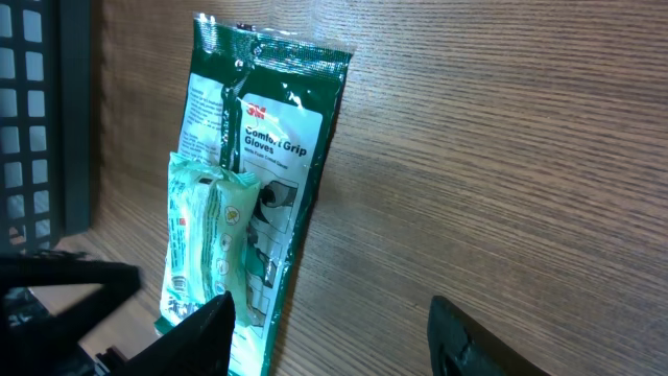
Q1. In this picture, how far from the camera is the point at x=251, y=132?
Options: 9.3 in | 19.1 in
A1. 9.3 in

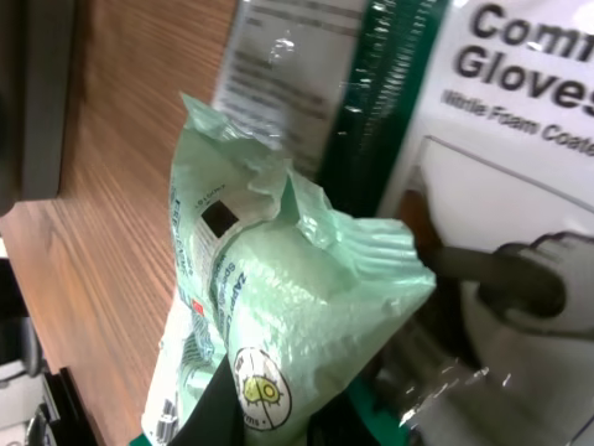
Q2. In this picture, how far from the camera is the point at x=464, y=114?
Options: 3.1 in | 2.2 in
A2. 3.1 in

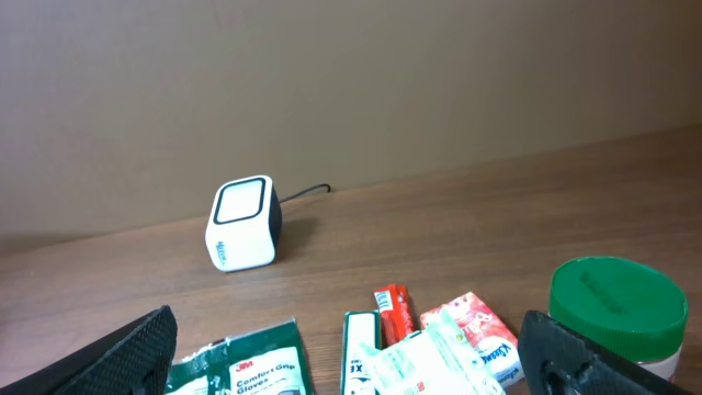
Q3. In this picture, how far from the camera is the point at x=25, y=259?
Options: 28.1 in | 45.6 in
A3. 28.1 in

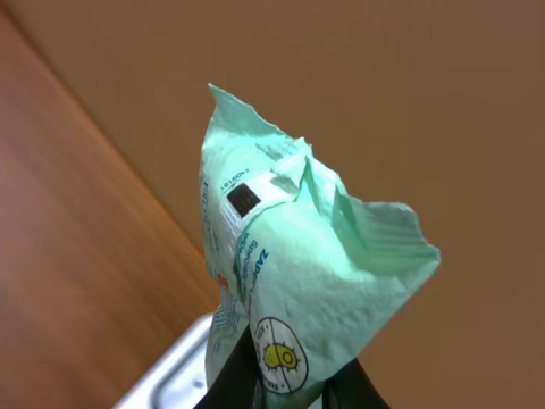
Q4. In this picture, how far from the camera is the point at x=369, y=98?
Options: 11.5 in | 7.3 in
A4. 11.5 in

